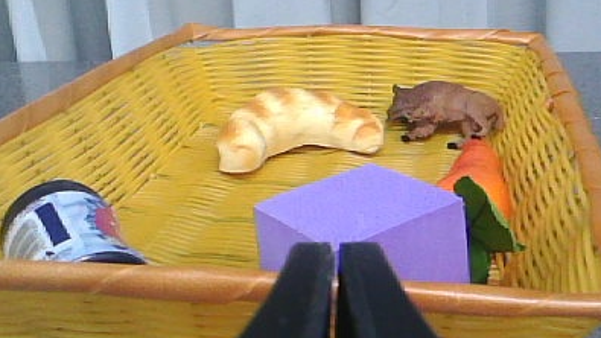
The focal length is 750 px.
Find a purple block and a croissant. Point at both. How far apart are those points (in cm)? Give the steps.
Purple block: at (370, 221), depth ≈ 27.2 cm
Croissant: at (297, 125), depth ≈ 49.5 cm
Offset across the image ≈ 4.9 cm
Depth offset = 49.5 - 27.2 = 22.3 cm
Straight-line distance = sqrt(offset across the image^2 + depth offset^2) = sqrt(4.9^2 + 22.3^2) = 22.8 cm
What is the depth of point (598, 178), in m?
0.307
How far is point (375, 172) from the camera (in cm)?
32.0
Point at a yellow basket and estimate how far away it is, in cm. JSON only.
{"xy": [37, 277], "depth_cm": 23.1}
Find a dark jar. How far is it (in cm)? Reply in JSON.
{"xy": [67, 226], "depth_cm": 30.3}
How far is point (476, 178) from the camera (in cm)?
35.1
